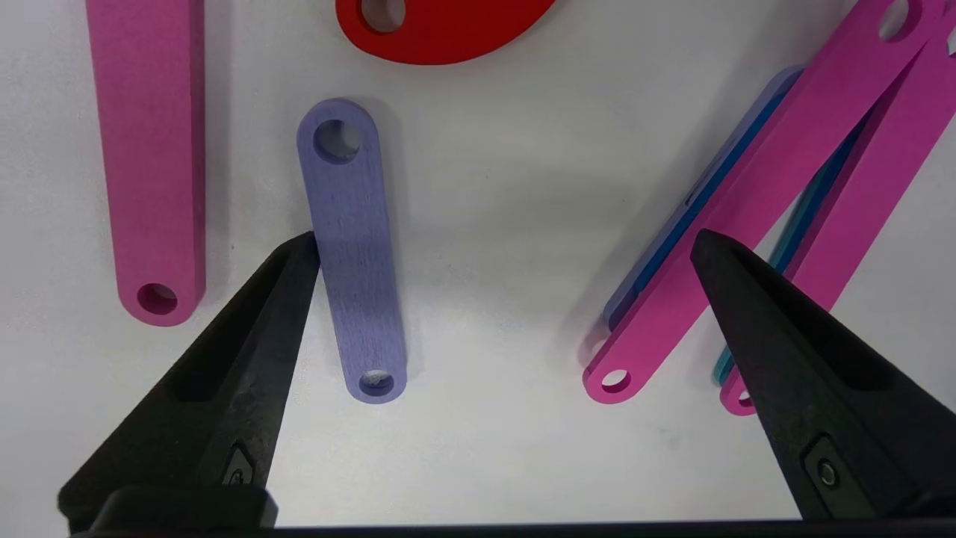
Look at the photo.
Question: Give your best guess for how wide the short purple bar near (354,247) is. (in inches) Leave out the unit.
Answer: 0.7

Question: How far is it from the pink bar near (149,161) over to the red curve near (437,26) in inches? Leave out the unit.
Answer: 2.7

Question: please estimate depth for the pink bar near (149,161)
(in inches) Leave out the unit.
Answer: 4.1

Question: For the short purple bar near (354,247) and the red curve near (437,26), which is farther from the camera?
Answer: short purple bar

